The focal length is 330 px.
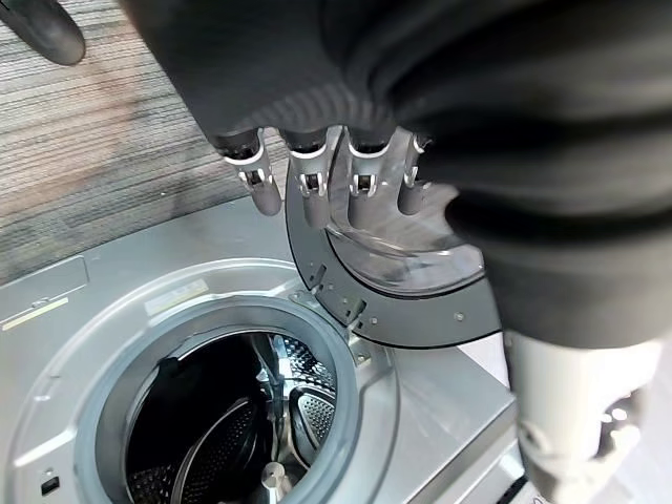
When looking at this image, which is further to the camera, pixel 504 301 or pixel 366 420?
pixel 366 420

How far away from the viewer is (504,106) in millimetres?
51

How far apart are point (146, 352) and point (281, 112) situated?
18.22 inches

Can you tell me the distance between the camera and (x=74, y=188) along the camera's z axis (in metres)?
0.491

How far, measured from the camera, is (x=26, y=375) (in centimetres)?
40.1

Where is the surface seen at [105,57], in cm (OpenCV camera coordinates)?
(-31.1, -27.9, 42.7)

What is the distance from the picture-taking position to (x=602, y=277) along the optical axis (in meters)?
0.052

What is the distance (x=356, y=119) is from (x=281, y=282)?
444 millimetres

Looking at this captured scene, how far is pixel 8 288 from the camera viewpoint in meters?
0.478

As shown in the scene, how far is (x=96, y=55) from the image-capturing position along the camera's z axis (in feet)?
1.378

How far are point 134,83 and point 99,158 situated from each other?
4.77 inches

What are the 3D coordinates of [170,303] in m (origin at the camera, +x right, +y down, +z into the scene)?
(-0.254, 0.048, 0.482)

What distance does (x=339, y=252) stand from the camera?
424 millimetres

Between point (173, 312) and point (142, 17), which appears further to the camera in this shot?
point (173, 312)

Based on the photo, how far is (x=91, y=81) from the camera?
1.423 ft

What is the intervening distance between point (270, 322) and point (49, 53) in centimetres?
42.8

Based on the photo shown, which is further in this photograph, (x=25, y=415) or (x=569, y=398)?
(x=25, y=415)

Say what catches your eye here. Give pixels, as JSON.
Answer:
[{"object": "dark drum", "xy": [211, 421]}]
